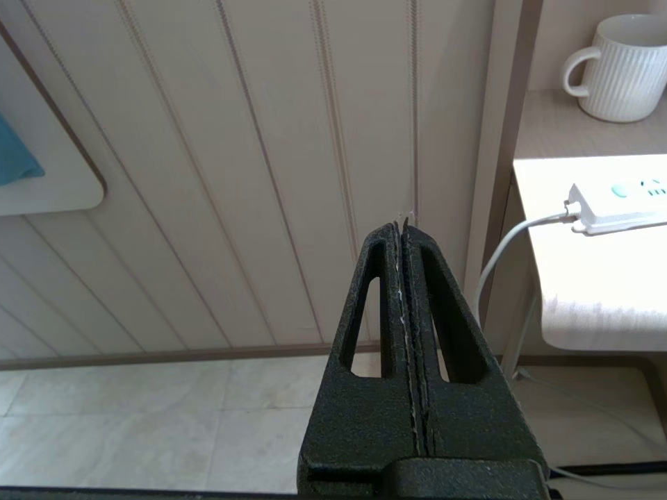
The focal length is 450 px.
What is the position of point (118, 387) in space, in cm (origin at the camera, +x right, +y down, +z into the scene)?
(-56.1, 36.0, 120.6)

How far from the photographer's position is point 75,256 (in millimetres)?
947

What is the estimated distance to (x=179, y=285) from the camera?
99.4cm

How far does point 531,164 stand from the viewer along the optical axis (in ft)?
1.608

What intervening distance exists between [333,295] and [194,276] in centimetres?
29.7

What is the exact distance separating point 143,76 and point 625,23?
0.621m

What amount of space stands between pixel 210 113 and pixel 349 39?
0.777ft

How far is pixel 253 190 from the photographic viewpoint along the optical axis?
2.603 ft

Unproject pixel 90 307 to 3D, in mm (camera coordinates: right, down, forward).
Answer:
(-561, 134, 1074)

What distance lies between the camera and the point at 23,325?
45.25 inches

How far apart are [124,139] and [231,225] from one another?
227 millimetres

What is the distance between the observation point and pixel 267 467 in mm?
999

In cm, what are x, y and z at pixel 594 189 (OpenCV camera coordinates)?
(25.0, -5.7, 41.7)

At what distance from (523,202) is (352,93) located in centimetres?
30.8

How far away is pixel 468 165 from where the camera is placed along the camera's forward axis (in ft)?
2.377

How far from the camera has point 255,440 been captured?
104.3cm

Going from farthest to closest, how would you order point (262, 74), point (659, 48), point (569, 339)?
point (262, 74), point (659, 48), point (569, 339)

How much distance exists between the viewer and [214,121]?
0.698m

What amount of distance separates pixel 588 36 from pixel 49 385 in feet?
4.756

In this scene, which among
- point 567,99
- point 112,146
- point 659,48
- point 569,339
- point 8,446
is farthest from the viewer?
point 8,446

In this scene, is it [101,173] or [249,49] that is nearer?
[249,49]

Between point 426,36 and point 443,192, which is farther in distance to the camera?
point 443,192

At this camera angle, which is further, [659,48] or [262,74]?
[262,74]
